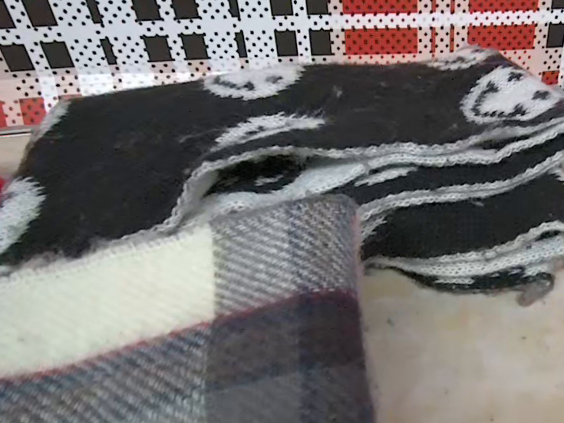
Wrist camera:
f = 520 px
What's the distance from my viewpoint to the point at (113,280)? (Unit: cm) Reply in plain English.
The depth of the point at (113,280) is 19cm.

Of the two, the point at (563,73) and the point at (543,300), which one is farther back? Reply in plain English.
Looking at the point at (563,73) and the point at (543,300), the one further back is the point at (563,73).

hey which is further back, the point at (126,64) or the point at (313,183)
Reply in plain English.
Looking at the point at (126,64) and the point at (313,183), the one further back is the point at (126,64).

